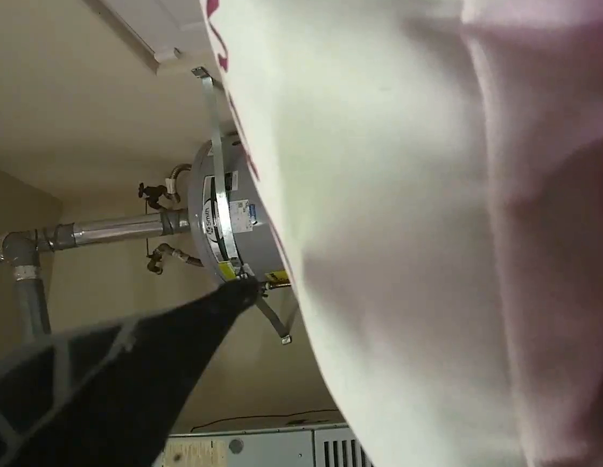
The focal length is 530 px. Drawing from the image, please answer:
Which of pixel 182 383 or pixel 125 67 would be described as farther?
pixel 125 67

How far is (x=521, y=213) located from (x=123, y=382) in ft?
0.222

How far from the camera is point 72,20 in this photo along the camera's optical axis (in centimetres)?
162.5

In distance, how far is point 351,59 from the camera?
0.082 m

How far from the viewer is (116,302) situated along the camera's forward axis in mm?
2643

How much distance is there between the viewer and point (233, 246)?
2.012 m

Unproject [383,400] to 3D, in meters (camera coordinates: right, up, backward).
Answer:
(0.013, -0.028, -0.087)

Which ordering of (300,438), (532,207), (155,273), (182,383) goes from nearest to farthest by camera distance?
1. (532,207)
2. (182,383)
3. (300,438)
4. (155,273)

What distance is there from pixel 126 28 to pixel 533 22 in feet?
6.051

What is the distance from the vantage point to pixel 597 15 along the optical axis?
0.231 feet

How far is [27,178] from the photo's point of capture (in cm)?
267.6

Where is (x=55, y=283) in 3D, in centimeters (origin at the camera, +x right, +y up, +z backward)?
(-124.5, -26.1, -277.4)

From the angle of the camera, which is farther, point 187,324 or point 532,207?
point 187,324

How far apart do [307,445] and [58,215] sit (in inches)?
78.45

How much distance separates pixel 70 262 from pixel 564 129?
9.779ft

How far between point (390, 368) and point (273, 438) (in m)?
1.558

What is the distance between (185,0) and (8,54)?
67.4 centimetres

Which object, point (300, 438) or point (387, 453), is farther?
point (300, 438)

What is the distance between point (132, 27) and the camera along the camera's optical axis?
169.2cm

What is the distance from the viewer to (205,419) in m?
2.356

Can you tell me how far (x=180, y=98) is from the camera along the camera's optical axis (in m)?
2.052

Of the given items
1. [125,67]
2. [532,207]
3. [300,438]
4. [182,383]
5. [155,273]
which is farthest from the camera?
[155,273]

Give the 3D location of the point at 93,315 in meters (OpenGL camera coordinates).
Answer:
(-1.002, -0.398, -2.655)
